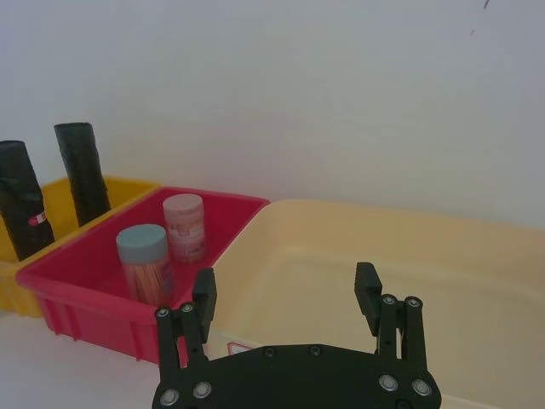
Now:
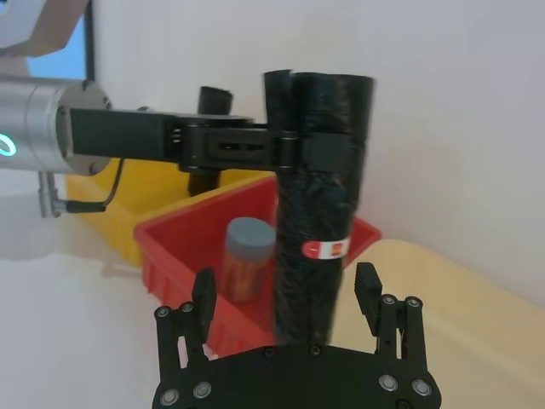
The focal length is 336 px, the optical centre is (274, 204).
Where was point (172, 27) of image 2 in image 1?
[13, 84]
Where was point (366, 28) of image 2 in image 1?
[193, 32]
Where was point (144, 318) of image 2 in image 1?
[59, 357]
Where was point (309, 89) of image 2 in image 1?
moved
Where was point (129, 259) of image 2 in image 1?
[28, 312]
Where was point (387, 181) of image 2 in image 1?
[263, 157]
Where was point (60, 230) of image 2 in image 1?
out of view
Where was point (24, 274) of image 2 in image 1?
out of view
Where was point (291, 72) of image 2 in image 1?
moved
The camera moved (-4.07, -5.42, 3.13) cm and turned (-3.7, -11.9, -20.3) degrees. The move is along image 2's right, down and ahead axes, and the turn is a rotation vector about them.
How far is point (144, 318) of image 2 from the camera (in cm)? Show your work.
Match in image 1: (59, 357)
Lens distortion: small
Without the rotation = (59, 357) rotated by (3.7, 11.9, 20.3) degrees = (119, 256)
Shift in y = 256 - 318 = -62 px
Pixels from centre = 256 - 204 = 52 px
Depth = (focal length * move down - pixels from centre * move ahead) / shift = (336 * (-5.42) - 52 * 3.13) / (-62) = (-1821.12 - 162.76) / (-62) = -1983.88 / (-62) = 32.0 cm
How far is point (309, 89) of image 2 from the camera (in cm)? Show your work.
Match in image 1: it moved, so can't triangulate
Depth by eye ~ 14.1 cm
